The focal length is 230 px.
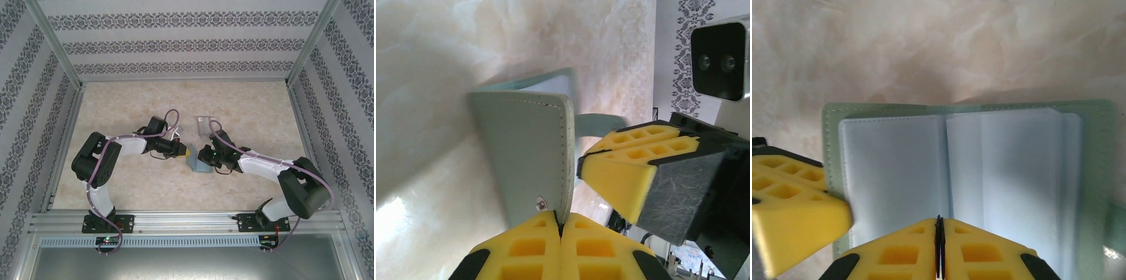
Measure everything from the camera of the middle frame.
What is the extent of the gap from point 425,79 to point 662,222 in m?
0.134

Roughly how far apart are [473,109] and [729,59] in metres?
0.141

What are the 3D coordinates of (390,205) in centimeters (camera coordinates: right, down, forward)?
(-6.9, 2.6, 9.3)

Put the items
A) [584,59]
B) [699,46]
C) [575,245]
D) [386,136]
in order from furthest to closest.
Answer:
[584,59] > [699,46] > [386,136] > [575,245]

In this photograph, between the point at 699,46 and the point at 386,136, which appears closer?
the point at 386,136

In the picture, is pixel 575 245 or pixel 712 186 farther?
pixel 712 186

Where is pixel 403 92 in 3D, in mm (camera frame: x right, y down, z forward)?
(-63, -20, 92)

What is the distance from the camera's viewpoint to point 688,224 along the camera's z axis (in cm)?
12.3

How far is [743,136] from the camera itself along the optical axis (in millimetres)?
138

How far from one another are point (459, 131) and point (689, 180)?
0.117 m

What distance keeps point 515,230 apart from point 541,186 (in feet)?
0.078

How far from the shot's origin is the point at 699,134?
0.427ft

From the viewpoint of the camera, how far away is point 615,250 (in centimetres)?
6.4

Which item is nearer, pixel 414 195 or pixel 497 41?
pixel 414 195

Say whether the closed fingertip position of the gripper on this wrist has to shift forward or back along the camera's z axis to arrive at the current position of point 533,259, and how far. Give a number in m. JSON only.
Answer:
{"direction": "back", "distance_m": 0.035}

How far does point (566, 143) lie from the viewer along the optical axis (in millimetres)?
74

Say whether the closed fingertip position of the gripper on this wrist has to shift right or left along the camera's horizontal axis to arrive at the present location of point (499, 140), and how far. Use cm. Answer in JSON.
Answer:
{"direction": "left", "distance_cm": 2.9}

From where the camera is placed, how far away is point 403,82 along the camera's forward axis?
9.1cm

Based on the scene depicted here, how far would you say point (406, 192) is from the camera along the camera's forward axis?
98 millimetres

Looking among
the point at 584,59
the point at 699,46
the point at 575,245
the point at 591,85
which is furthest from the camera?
the point at 591,85

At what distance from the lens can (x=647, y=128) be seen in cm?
15.1

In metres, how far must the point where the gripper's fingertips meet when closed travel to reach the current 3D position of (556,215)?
0.008

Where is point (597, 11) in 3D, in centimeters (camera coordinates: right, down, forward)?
(3.9, -13.5, 23.6)

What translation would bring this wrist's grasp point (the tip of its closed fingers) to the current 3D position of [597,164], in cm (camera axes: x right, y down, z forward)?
(2.0, -2.2, 3.2)

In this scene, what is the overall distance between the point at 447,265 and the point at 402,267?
2.5cm

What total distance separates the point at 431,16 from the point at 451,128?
0.162ft

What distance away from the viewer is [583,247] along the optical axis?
0.070 m
